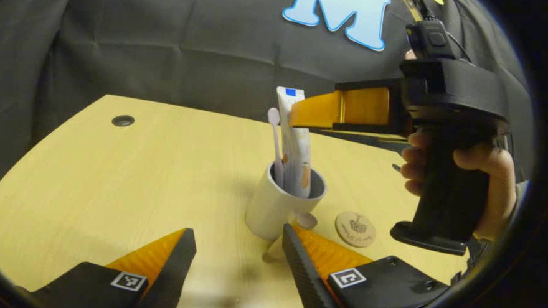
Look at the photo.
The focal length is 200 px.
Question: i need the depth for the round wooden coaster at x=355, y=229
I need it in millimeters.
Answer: 332 mm

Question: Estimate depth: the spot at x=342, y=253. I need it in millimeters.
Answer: 105 mm

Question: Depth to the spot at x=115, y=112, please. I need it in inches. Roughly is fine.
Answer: 15 in

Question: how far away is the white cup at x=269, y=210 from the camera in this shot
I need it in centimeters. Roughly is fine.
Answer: 24 cm

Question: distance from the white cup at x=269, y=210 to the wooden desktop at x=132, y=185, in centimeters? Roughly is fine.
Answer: 21 cm

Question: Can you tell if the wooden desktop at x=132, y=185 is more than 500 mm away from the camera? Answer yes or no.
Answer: No

